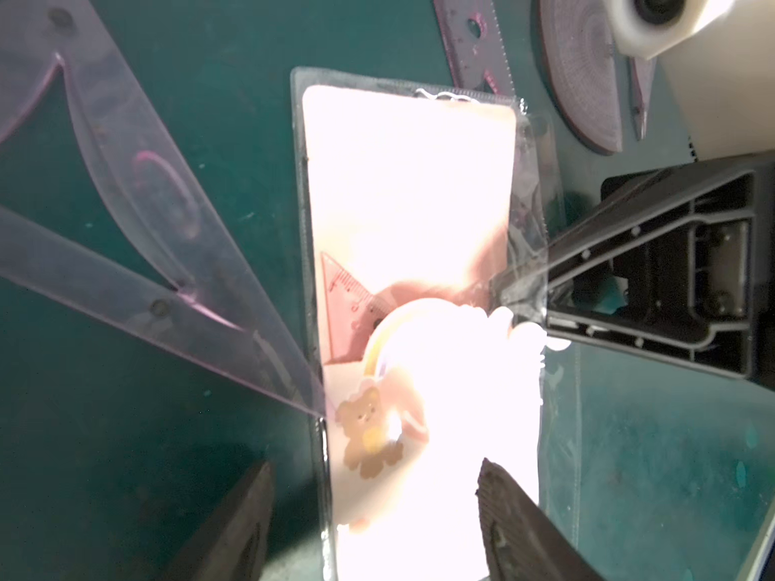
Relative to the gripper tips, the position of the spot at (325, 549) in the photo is lower.
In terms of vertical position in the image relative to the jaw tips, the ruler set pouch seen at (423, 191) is further up.
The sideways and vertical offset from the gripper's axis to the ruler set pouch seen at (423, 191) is 16 millimetres to the right and 64 millimetres up.
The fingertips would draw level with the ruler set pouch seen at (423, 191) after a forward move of 59 millimetres.
